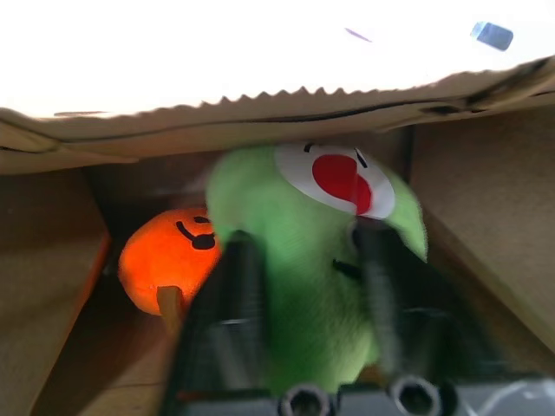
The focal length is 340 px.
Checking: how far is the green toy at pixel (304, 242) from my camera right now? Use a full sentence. From where the picture was taken, the green toy at pixel (304, 242) is about 9.1cm away.
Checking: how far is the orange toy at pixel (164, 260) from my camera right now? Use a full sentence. From where the picture was taken, the orange toy at pixel (164, 260) is about 15.7cm away.
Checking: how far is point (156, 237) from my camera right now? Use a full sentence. From where the picture was taken, point (156, 237) is about 16.4cm away.
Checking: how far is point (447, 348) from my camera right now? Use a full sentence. From where the picture was taken, point (447, 348) is about 6.4cm away.
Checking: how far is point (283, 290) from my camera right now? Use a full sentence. From where the picture was taken, point (283, 290) is about 8.7cm away.
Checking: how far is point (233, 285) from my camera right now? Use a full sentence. From where the picture was taken, point (233, 285) is about 7.7cm away.
